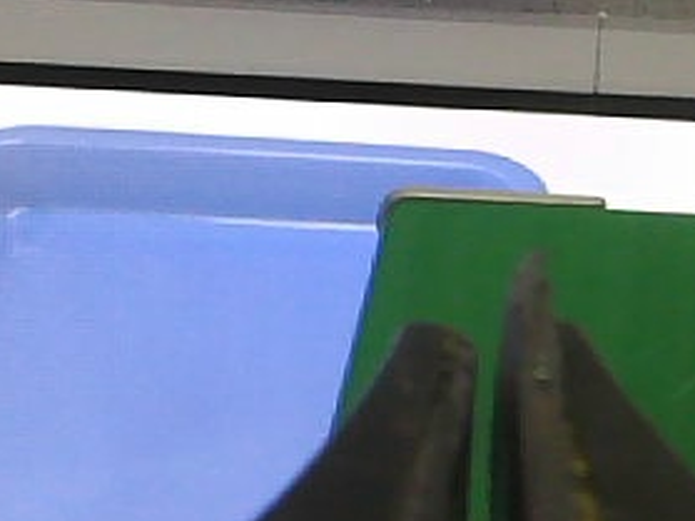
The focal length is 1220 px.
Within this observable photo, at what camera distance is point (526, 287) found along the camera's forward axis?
12.2cm

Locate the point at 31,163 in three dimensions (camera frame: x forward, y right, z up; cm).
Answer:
(55.4, -13.7, 4.3)

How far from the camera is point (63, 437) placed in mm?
449

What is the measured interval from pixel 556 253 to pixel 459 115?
0.216 m

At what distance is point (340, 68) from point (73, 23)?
0.450 ft

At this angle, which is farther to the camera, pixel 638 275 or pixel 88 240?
pixel 88 240

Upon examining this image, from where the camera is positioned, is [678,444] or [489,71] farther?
[489,71]

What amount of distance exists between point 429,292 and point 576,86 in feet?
0.812

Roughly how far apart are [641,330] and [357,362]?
3.49 inches

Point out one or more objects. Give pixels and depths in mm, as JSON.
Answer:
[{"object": "blue tray", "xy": [73, 402], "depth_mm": 463}]

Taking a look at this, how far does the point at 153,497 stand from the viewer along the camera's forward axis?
0.425 m

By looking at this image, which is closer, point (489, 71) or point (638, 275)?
point (638, 275)

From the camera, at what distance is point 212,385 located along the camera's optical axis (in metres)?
0.466

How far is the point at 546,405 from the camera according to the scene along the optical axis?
9.7 cm

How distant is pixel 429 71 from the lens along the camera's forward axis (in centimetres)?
61.9

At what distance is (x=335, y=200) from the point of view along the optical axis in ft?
1.759

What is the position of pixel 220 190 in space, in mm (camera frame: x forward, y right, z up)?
(544, -55, 31)

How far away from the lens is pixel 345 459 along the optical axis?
0.091m
